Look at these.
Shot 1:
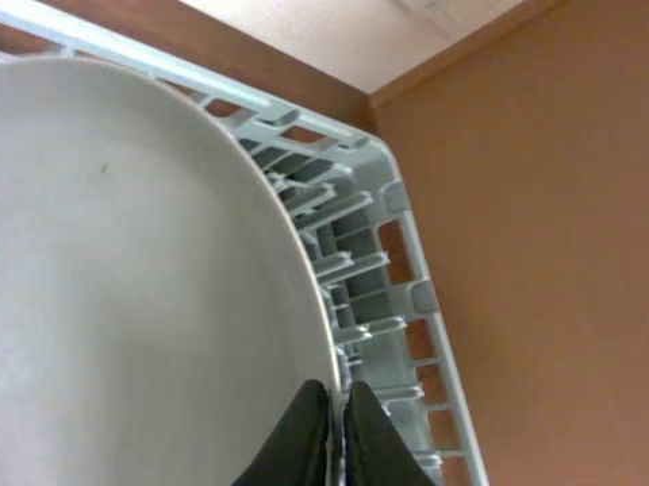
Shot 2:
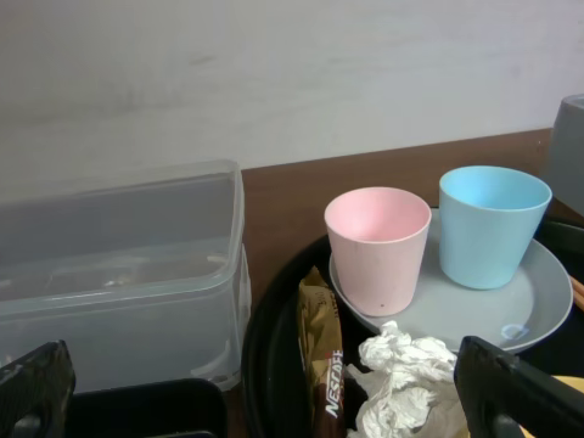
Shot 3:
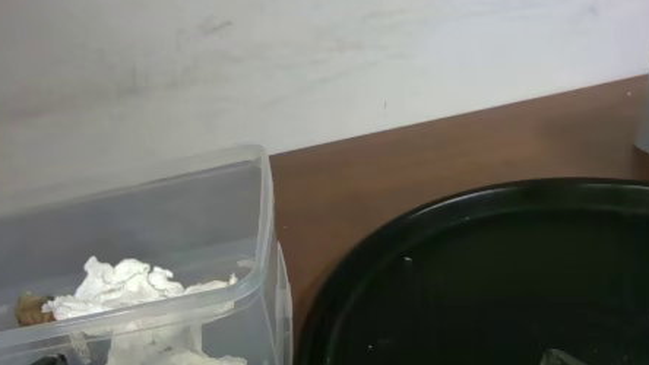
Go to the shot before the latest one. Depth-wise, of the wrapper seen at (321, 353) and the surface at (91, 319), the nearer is the surface at (91, 319).
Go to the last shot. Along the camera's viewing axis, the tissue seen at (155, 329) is twenty-four centimetres out.
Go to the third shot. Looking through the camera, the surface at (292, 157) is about sixty-one centimetres away.
